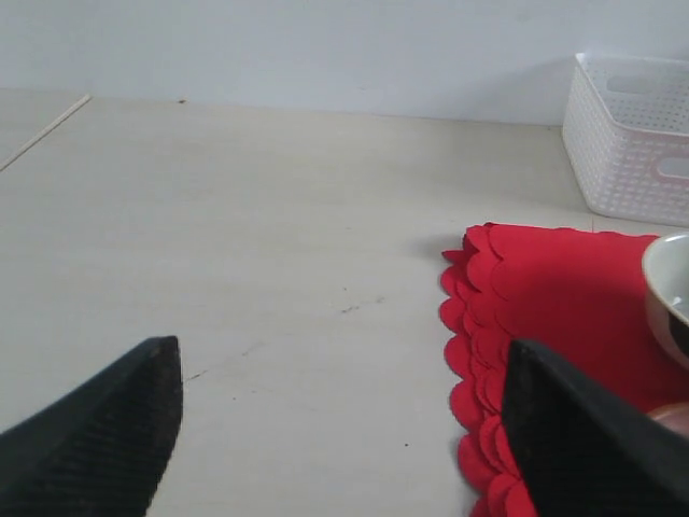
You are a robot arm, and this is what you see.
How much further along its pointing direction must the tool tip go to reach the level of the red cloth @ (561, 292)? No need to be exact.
21 cm
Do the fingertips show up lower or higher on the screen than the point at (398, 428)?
higher
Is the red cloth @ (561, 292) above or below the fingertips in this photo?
above
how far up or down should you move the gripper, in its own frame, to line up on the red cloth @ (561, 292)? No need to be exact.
9 cm down
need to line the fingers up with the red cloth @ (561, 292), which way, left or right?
right
